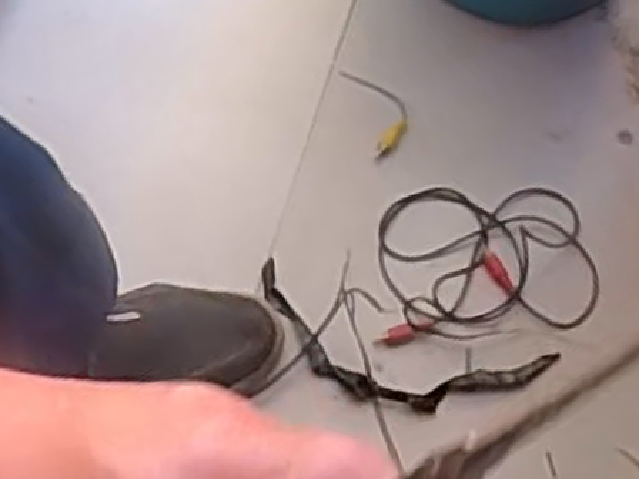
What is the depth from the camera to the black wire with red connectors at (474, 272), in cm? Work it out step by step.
Opposite edges: (377, 262), (594, 262)
Real span across the view ≈ 16.5 cm
Span in the image = 594 - 377 = 217 px
Focal length ≈ 1070 px
Distance = focal length · real span / span in the image = 1070 · 16.5 / 217 = 81.4 cm
